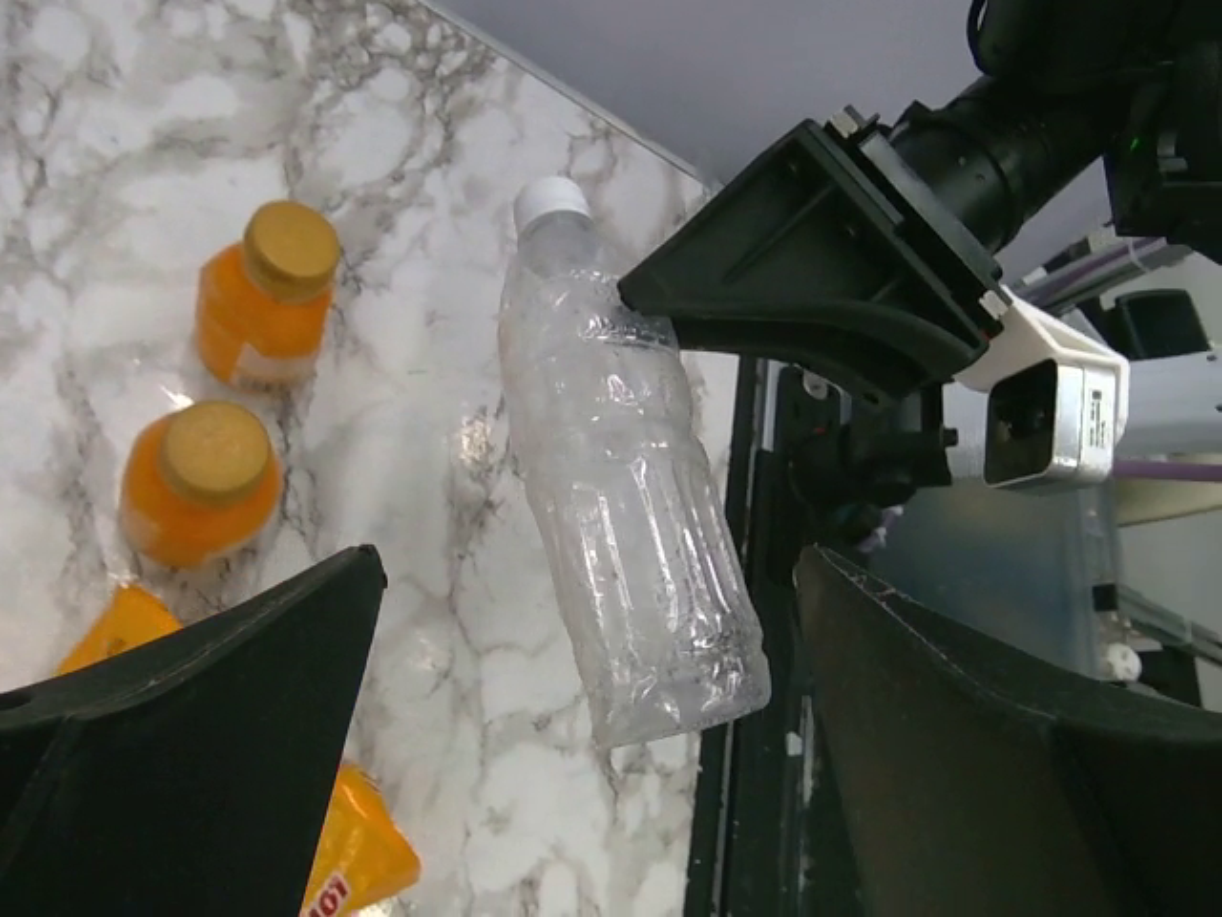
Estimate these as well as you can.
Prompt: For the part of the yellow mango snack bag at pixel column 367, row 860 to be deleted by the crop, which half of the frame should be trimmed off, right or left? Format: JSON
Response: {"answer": "left"}

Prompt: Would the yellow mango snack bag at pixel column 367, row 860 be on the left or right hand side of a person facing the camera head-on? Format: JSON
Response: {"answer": "right"}

